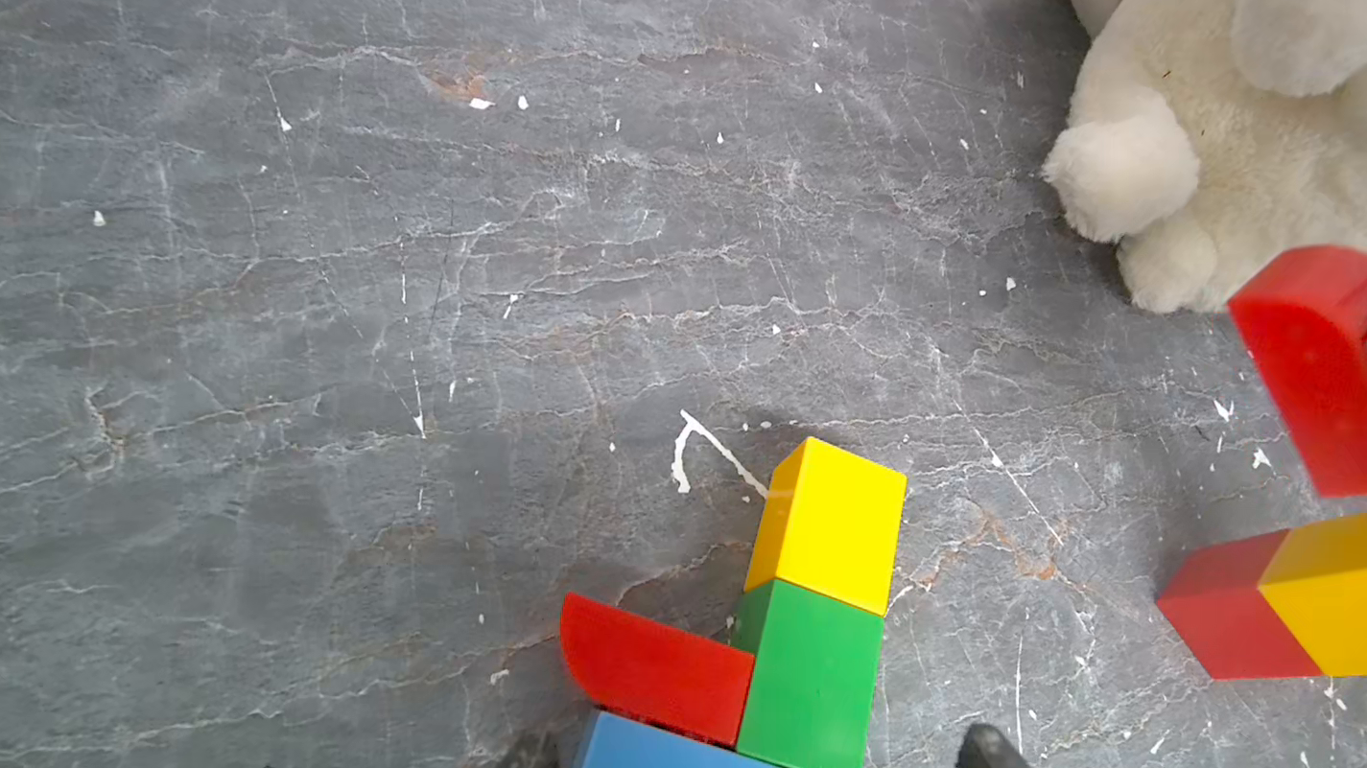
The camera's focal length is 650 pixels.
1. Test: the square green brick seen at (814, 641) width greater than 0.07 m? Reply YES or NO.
NO
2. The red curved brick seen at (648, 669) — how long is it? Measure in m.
0.044 m
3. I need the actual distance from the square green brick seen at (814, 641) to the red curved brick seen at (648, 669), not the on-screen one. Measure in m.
0.042 m
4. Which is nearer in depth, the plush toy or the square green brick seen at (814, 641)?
the square green brick
